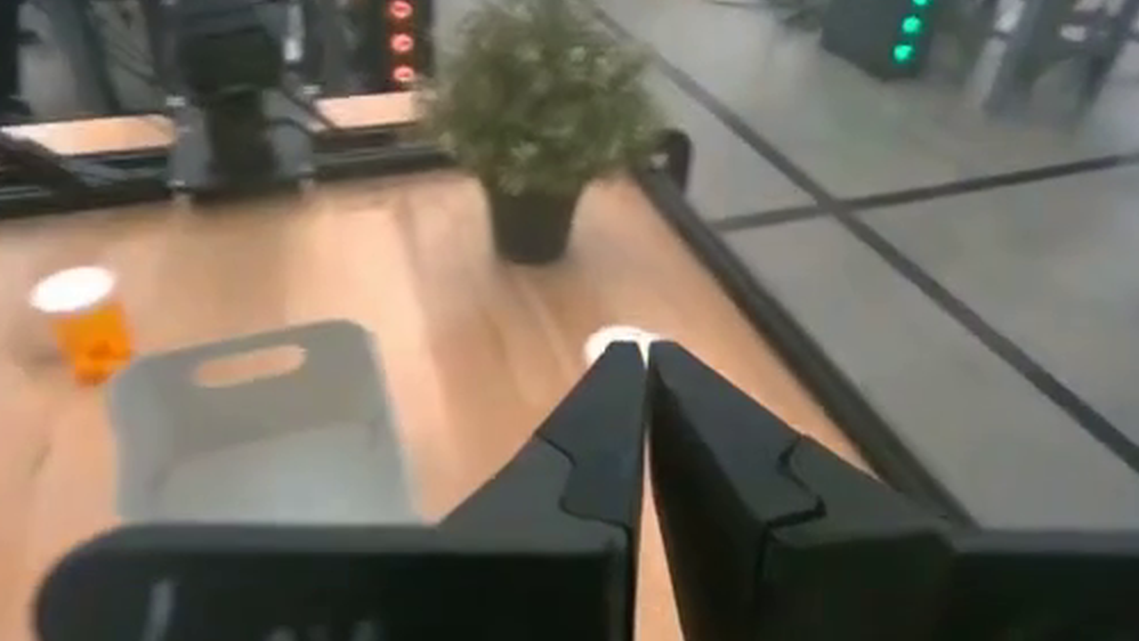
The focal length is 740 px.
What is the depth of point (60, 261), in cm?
58.1
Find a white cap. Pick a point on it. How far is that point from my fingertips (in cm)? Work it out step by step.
Where the fingertips would meet: pixel (638, 391), depth ≈ 10.9 cm
White cap: pixel (78, 288), depth ≈ 46.7 cm
Ahead = object depth − fingertip depth = 46.7 − 10.9 = 35.8 cm
Right of the fingertips ≈ -32.2 cm
Down from the fingertips ≈ -0.4 cm
Total distance = √(ahead² + right² + down²) = √(35.8² + (-32.2)² + (-0.4)²) = 48.2 cm
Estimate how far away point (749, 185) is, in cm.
254.6
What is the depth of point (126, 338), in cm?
49.3
